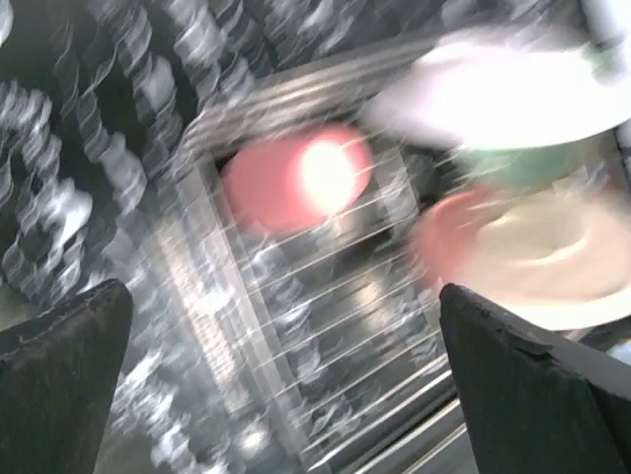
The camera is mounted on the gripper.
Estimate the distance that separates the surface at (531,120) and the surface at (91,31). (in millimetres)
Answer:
~331 mm.
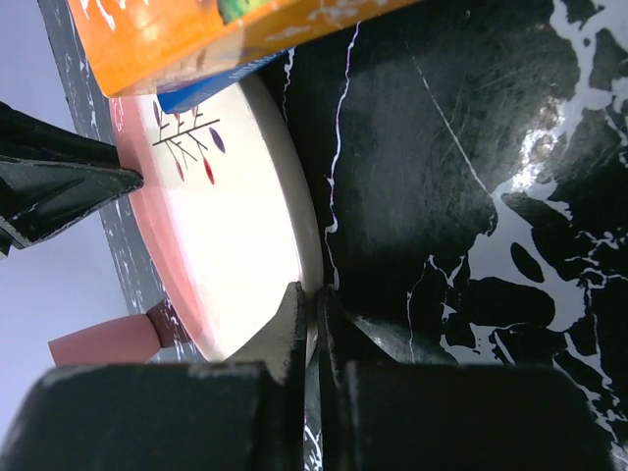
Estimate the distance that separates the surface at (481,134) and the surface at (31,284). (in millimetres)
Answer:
~661 mm.
